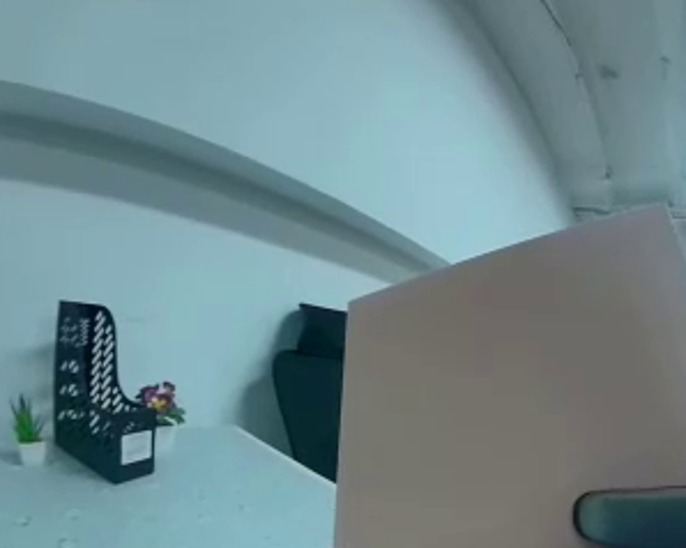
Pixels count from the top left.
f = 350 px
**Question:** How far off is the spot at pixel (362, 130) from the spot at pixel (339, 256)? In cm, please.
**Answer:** 46.2 cm

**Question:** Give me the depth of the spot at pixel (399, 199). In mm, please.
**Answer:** 1381 mm

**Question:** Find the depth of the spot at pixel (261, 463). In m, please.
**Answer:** 0.682 m

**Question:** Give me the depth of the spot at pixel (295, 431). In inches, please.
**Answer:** 37.6 in

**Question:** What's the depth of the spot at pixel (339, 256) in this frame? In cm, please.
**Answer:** 135.6 cm

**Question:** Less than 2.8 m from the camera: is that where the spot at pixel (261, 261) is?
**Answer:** Yes

